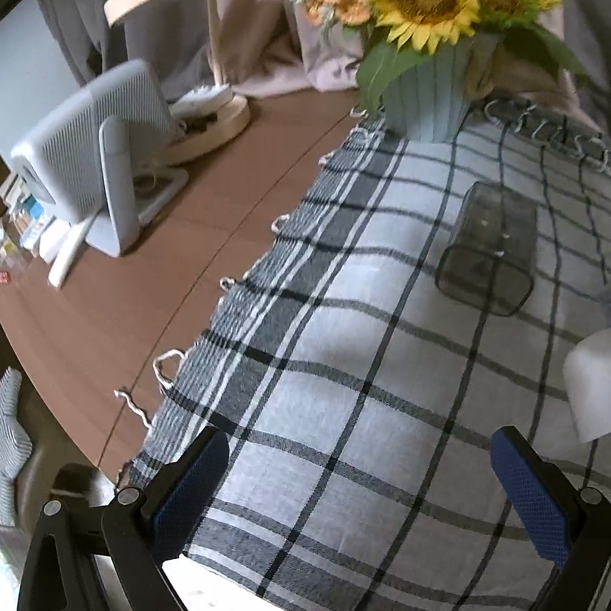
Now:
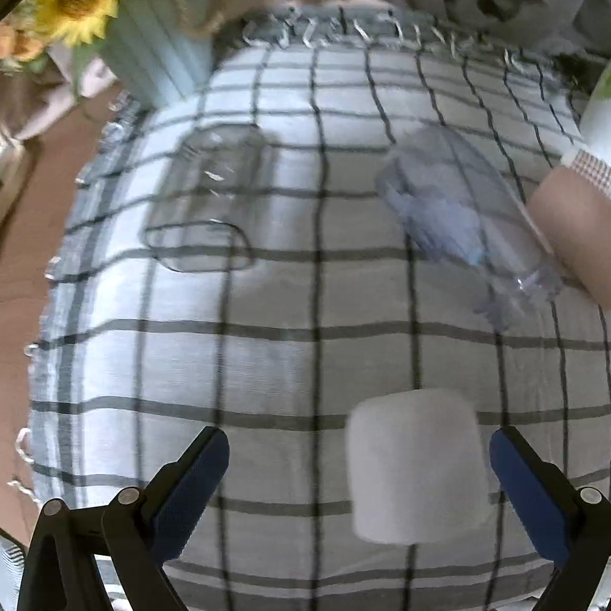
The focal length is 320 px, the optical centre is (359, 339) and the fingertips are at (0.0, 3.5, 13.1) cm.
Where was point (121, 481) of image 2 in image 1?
[306, 453]
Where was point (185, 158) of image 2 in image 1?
[479, 204]
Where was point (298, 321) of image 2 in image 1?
[532, 373]
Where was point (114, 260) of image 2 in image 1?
[373, 252]
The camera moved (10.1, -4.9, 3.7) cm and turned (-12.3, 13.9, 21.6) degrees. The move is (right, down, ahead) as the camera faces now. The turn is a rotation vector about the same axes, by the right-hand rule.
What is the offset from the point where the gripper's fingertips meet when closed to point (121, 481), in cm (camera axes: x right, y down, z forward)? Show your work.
Same point in image 1: (306, 453)
Lens distortion: too large to triangulate
Estimated depth ≈ 15.4 cm
Right of the camera ≈ -15.9 cm
Down from the camera ≈ 9.5 cm
From the fingertips = (right, down, depth) - fingertips = (-15.9, 9.5, 15.4) - (0.0, 3.5, 13.1) = (-15.9, 6.0, 2.3) cm
Would the fingertips close on that exact spot? no
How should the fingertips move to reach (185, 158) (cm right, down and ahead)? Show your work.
Same point in image 1: (479, 204)
Lens distortion: too large to triangulate
Estimated depth ≈ 15.2 cm
Right of the camera ≈ -10.7 cm
Down from the camera ≈ -11.1 cm
From the fingertips = (right, down, depth) - fingertips = (-10.7, -11.1, 15.2) - (0.0, 3.5, 13.1) = (-10.7, -14.6, 2.1) cm
Would the fingertips close on that exact spot? no
